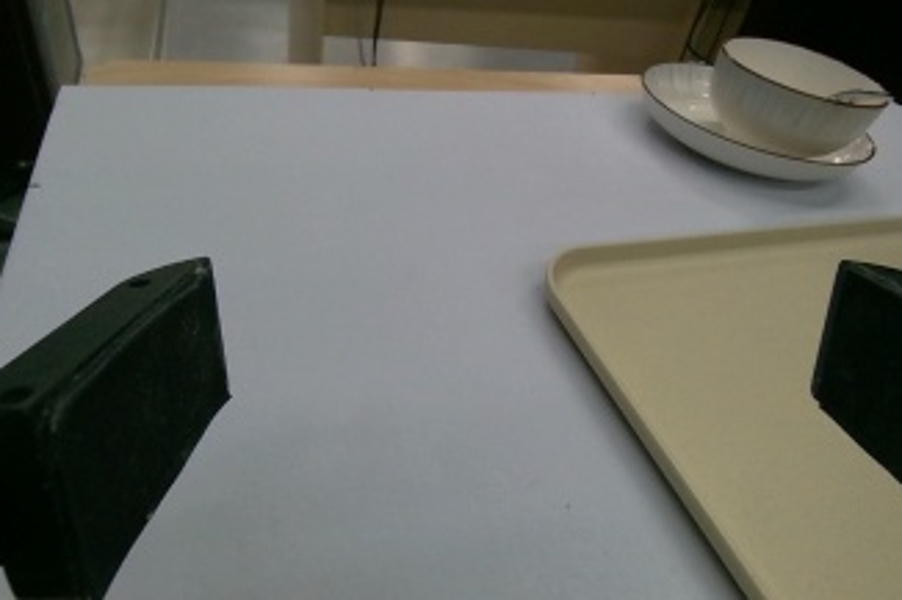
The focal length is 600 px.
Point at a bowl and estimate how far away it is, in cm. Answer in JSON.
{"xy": [795, 103], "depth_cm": 39.0}
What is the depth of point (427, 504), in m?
0.20
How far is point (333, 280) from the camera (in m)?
0.27
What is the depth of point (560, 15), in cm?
170.3
